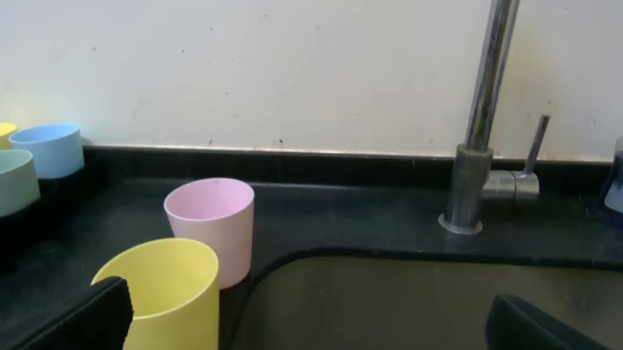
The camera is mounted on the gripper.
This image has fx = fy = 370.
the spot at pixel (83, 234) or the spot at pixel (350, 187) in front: The spot at pixel (83, 234).
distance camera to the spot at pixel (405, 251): 15.0 inches.
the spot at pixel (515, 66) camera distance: 17.7 inches.
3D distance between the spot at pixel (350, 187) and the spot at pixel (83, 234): 12.9 inches.
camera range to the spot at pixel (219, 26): 17.6 inches.
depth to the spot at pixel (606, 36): 16.9 inches.
